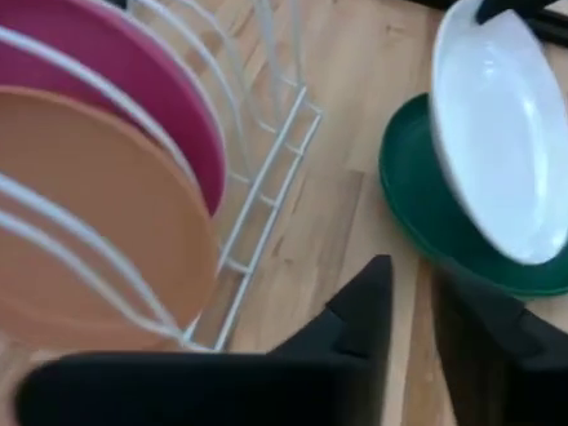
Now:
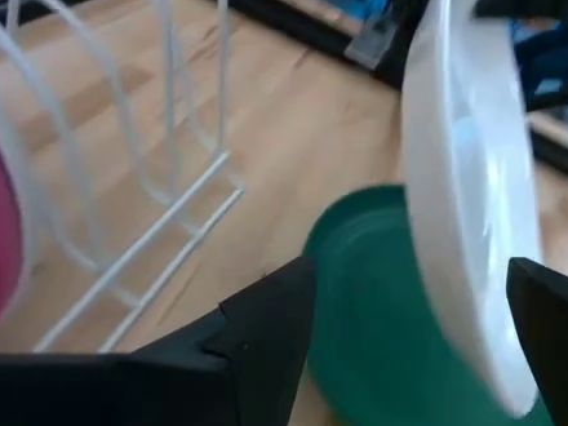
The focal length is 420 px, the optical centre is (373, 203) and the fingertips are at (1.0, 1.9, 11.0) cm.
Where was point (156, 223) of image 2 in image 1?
[276, 147]
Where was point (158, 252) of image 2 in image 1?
[280, 167]
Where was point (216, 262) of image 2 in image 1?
[317, 172]
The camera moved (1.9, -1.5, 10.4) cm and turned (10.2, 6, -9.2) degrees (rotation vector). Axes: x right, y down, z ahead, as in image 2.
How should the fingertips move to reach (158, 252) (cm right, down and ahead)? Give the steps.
Match in image 1: (280, 167)
Lens distortion: small
Corrected for the turn = (280, 167) rotated by (-10.2, -6, 9.2) degrees = (234, 223)
Disparity in x = 234 − 158 = 76 px
Pixels from centre = 234 − 373 = -139 px
Depth = (focal length × move right − pixels from centre × move ahead) ÷ disparity = (420 × 1.9 − (-139) × 10.4) ÷ 76 = (798 − (-1445.6)) ÷ 76 = 2243.6 ÷ 76 = 29.5 cm
Right of the camera ≈ -15.2 cm
Down from the camera ≈ 3.4 cm
Offset = (right, down, depth) − fingertips = (-15.2, 3.4, 29.5) − (1.0, 1.9, 11.0) = (-16.2, 1.5, 18.5) cm
Would the fingertips close on that exact spot? no
